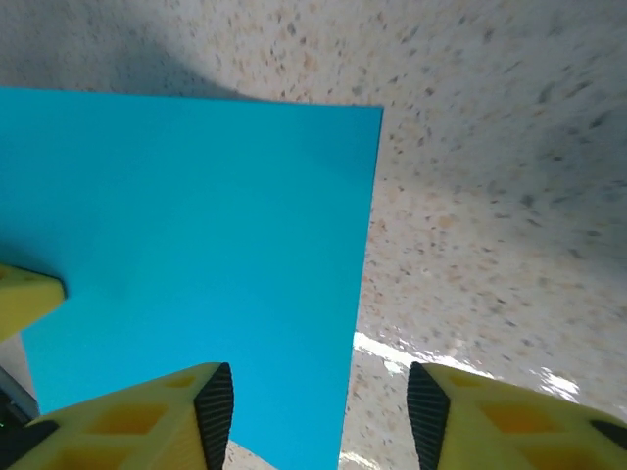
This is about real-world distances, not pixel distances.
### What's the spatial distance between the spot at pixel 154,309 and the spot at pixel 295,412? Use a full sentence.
The 3D distance between the spot at pixel 154,309 and the spot at pixel 295,412 comes to 8.9 cm.

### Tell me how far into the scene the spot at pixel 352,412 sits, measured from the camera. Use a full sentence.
The picture puts the spot at pixel 352,412 at a depth of 17.4 cm.

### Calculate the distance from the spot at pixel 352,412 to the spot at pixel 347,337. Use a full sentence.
The distance separating the spot at pixel 352,412 and the spot at pixel 347,337 is roughly 3.7 cm.

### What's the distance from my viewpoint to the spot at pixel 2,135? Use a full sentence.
The distance from the camera to the spot at pixel 2,135 is 18.6 cm.

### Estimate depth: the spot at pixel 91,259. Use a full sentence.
From where the picture was taken, the spot at pixel 91,259 is about 19.6 cm away.

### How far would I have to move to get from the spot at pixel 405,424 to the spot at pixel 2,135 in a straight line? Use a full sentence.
distance from the spot at pixel 405,424 to the spot at pixel 2,135 is roughly 23.2 cm

